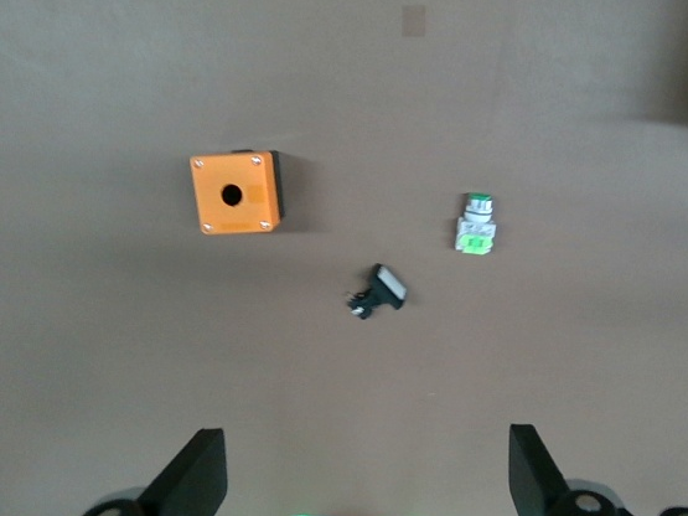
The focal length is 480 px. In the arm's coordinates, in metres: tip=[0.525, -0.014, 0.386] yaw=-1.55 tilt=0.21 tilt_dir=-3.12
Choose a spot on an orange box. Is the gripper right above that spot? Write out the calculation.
Orange box: pixel (238, 182)
Going straight down, the gripper lands at: (390, 207)
Error right in the picture ~ -0.148 m
Error up in the picture ~ 0.039 m
Picture right, in the arm's axes = (cos(yaw), sin(yaw)) = (cos(-1.55), sin(-1.55)) = (0.021, -1.000)
Picture up, in the arm's axes = (-sin(yaw), cos(yaw)) = (1.000, 0.021)
Move = error right * picture right + error up * picture up = -0.148 * (0.021, -1.000) + 0.039 * (1.000, 0.021) = (0.036, 0.149) m
New position = tip + move = (0.525, -0.014) + (0.036, 0.149) = (0.561, 0.135) m
Length of the move = sqrt(0.036**2 + 0.149**2) = 0.153 m
Lined up (within 0.02 m)? 0.153 >= 0.02, so no
